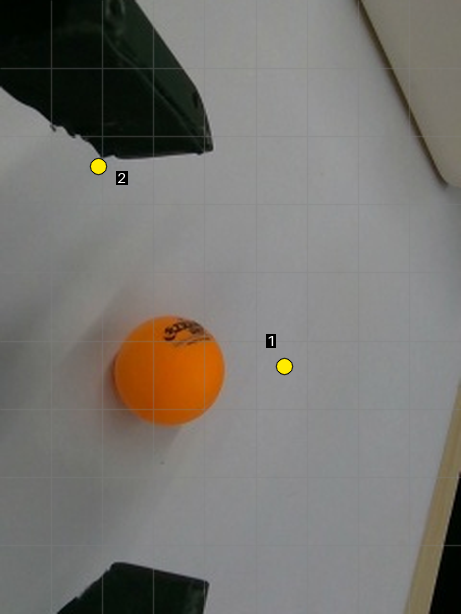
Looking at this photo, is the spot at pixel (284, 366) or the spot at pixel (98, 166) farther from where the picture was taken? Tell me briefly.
That would be the spot at pixel (284, 366).

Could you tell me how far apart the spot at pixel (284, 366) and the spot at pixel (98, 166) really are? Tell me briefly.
~13.1 centimetres

